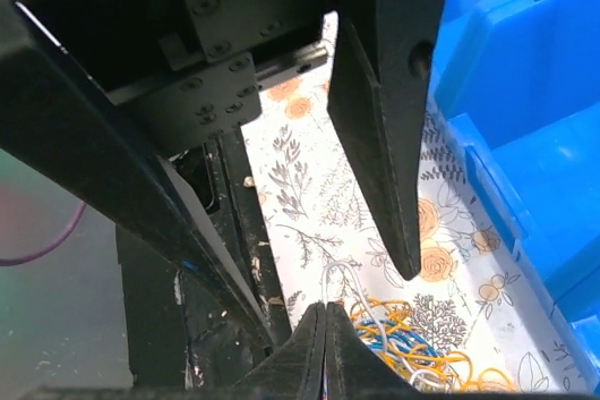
The forward offset of the blue bin near (563,76) from the gripper's fingertips along the approach axis is 201 mm.
To line up with the blue bin near (563,76), the gripper must shift right.
